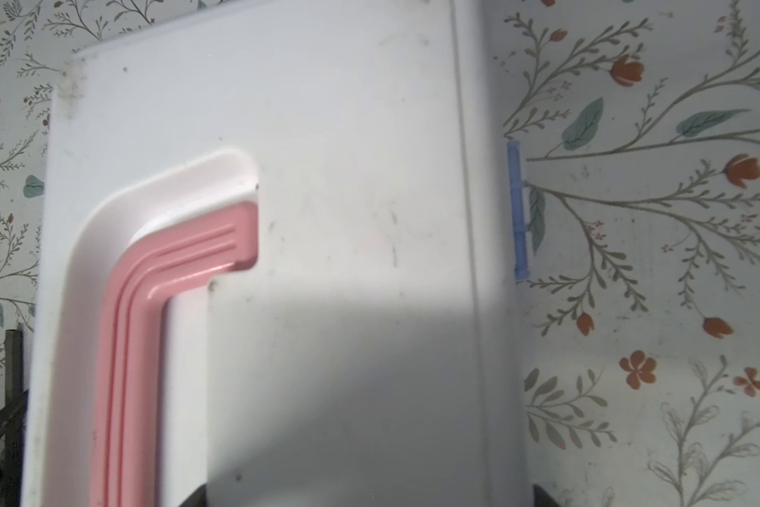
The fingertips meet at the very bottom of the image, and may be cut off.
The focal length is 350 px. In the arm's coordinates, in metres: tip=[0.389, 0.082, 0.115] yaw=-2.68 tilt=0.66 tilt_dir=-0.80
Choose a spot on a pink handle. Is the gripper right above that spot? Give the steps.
Pink handle: pixel (173, 262)
Where the gripper would land: (413, 432)
Error right in the picture ≈ -0.047 m
Error up in the picture ≈ 0.060 m
Picture right, in the arm's axes = (cos(yaw), sin(yaw)) = (cos(-2.68), sin(-2.68)) = (-0.895, -0.445)
Picture up, in the arm's axes = (-sin(yaw), cos(yaw)) = (0.445, -0.895)
Move = error right * picture right + error up * picture up = -0.047 * (-0.895, -0.445) + 0.060 * (0.445, -0.895) = (0.069, -0.033) m
New position = tip + move = (0.389, 0.082) + (0.069, -0.033) = (0.458, 0.049) m
Length of the move = sqrt(0.069^2 + (-0.033)^2) = 0.076 m
Lined up (within 0.02 m)? 0.076 >= 0.02, so no
